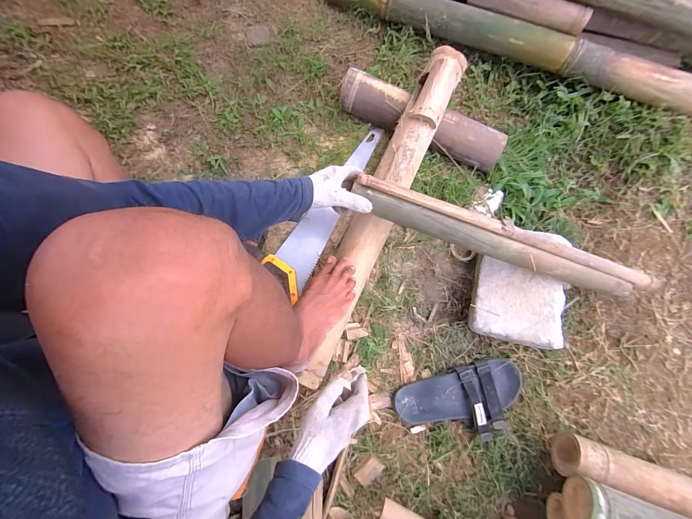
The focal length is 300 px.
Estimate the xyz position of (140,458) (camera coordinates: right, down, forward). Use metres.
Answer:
(-0.155, 0.150, 0.230)

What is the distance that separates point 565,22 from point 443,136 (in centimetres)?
44.2

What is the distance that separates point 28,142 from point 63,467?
46.7 centimetres

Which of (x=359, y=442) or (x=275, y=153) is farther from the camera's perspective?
(x=275, y=153)

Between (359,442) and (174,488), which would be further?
(359,442)

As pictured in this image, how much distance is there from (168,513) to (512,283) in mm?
682

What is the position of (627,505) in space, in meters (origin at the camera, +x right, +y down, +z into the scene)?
(0.432, 0.377, 0.468)

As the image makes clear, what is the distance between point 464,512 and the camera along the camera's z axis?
0.616 meters

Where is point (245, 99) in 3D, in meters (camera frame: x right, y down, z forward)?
(-0.283, -0.449, 0.853)

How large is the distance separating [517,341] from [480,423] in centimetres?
19.0

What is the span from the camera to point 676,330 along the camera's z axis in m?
0.651

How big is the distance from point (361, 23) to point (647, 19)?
28.66 inches

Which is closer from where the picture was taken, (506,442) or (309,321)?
(309,321)

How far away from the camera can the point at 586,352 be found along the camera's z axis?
659 mm

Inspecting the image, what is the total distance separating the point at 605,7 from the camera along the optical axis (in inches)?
29.80

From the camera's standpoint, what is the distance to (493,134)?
78.2 cm

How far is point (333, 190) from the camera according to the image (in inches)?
21.77

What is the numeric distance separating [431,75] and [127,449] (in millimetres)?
821

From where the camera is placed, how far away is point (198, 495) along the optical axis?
0.306 metres

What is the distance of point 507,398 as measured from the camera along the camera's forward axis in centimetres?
66.1

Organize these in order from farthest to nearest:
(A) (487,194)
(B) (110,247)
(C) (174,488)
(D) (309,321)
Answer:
(A) (487,194)
(D) (309,321)
(C) (174,488)
(B) (110,247)

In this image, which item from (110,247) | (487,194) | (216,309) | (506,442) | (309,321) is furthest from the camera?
(487,194)

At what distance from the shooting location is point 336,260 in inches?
25.66
